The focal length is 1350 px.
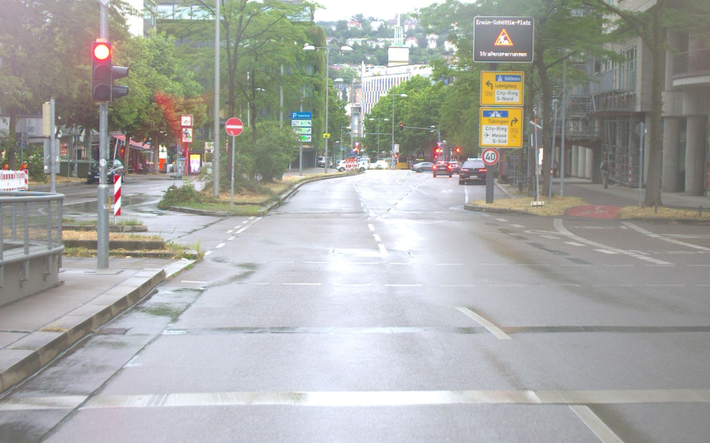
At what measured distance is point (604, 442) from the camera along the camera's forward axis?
25.1 ft

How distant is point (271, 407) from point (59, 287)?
7.23 m

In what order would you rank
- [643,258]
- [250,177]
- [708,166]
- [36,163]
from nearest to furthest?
[643,258] → [250,177] → [708,166] → [36,163]

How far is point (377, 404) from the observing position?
29.6ft

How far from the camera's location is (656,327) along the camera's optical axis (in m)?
13.4

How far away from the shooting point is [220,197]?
158 ft

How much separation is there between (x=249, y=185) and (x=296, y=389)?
44.9 metres

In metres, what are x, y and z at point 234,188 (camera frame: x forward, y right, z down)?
(53.97, -4.80, -1.31)

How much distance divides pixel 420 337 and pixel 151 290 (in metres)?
4.73

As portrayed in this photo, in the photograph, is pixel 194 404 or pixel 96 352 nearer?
pixel 194 404

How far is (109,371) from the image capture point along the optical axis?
425 inches

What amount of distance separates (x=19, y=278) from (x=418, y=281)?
21.4 ft

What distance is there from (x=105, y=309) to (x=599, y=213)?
30585mm

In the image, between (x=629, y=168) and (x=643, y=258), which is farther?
(x=629, y=168)

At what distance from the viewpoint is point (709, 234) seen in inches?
1277

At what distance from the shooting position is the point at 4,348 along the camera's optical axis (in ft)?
35.4

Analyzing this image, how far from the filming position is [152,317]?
14.1m

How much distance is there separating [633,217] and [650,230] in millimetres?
5755

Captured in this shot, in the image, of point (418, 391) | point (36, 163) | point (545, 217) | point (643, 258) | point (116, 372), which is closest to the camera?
point (418, 391)

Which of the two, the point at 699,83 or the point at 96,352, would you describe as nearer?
the point at 96,352

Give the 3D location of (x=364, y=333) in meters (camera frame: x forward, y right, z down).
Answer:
(12.73, 0.09, 1.05)

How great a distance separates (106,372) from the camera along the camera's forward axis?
34.2 ft

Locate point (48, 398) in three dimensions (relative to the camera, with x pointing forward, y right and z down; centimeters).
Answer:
(926, -210, 120)
